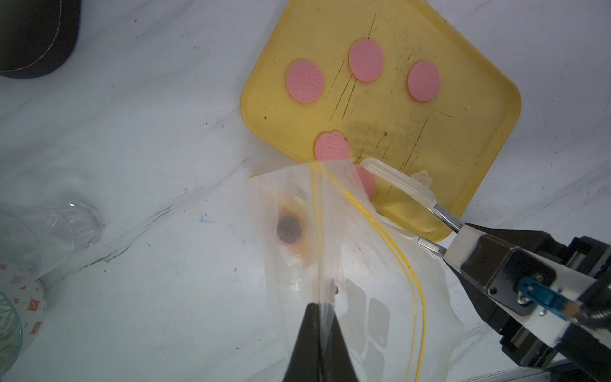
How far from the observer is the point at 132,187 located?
230 millimetres

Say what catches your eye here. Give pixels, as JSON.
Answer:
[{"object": "clear glass", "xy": [49, 231]}, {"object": "patterned cup", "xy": [19, 307]}, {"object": "resealable bag", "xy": [363, 265]}, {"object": "dark brown cookie", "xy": [290, 229]}]

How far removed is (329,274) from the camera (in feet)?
0.307

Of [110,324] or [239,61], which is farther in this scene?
[110,324]

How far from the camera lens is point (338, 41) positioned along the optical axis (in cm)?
23.7

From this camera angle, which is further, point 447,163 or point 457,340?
point 457,340

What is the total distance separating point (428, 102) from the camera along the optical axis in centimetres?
26.5

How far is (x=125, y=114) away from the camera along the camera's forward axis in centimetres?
21.8

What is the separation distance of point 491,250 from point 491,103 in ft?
0.771

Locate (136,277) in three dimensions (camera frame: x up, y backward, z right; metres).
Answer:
(-0.092, -0.244, -0.200)

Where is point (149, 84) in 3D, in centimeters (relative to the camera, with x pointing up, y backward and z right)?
(10.1, -21.8, -16.5)

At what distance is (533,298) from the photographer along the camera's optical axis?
0.415 ft

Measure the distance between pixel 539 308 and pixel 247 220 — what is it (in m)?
0.251

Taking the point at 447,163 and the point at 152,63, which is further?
the point at 447,163

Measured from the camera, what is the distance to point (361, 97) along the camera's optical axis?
251 mm

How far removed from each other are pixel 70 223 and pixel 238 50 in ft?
0.749

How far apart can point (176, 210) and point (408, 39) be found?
1.059 feet

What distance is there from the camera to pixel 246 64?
0.228 meters
